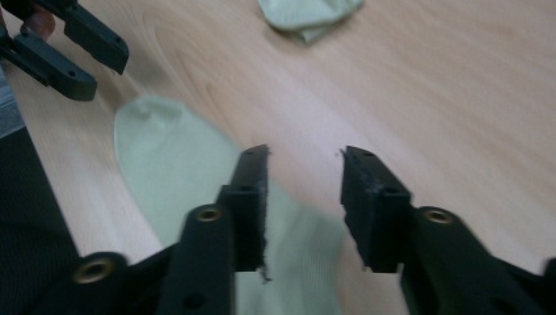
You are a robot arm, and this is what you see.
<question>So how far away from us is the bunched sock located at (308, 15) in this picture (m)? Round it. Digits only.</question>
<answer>0.24</answer>
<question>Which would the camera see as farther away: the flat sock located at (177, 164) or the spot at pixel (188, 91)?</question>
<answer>spot at pixel (188, 91)</answer>
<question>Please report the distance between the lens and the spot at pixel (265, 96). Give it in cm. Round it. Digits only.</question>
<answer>21</answer>
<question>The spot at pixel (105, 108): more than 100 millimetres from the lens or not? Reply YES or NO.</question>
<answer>YES</answer>
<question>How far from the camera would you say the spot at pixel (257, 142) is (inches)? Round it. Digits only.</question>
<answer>8</answer>
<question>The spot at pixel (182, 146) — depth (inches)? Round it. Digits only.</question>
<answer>8</answer>
